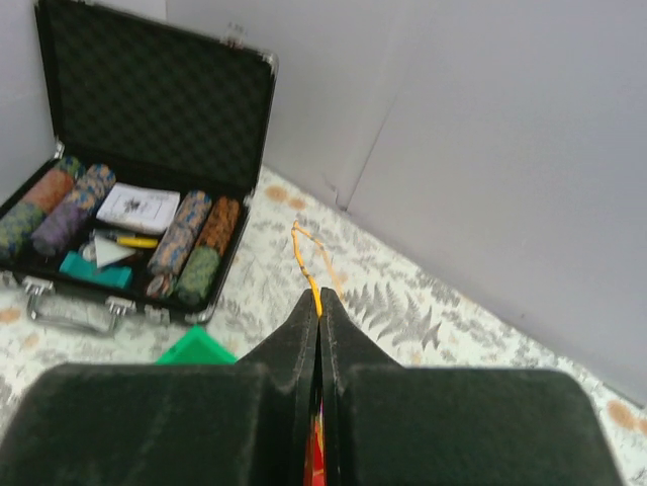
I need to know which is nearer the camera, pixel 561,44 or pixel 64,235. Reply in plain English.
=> Between pixel 561,44 and pixel 64,235, the one more in the foreground is pixel 561,44.
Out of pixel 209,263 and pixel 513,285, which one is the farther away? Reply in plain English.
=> Looking at pixel 209,263 and pixel 513,285, the one further back is pixel 513,285.
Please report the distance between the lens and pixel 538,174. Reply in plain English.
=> Pixel 538,174 has a depth from the camera of 48.8 cm.
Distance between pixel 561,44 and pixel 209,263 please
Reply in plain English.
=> Measured in 3D, the distance from pixel 561,44 to pixel 209,263 is 46.4 cm.
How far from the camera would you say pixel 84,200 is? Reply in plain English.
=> From the look of it, pixel 84,200 is 52.6 cm from the camera.
